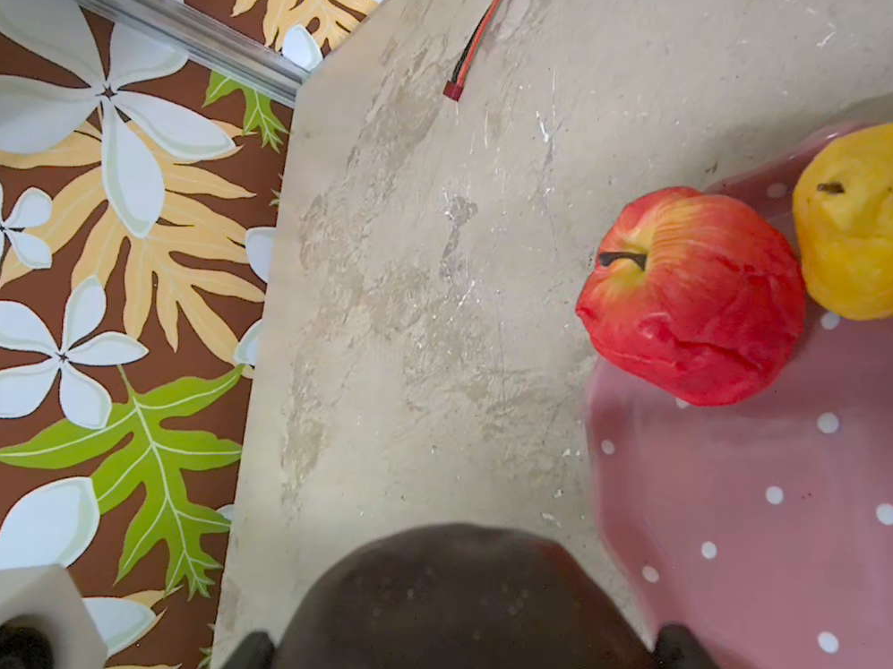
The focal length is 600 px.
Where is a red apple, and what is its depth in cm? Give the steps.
Location: (692, 297)
Endpoints: (601, 245), (795, 342)
Span in the image = √((795 − 601)² + (342 − 245)²) = 217 px
Actual span ≈ 7.2 cm
Depth = focal length × actual span ÷ span in the image = 600 × 7.2 ÷ 217 = 19.9 cm
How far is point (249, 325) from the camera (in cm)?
73.4
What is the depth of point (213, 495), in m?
0.68
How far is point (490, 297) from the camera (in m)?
0.38
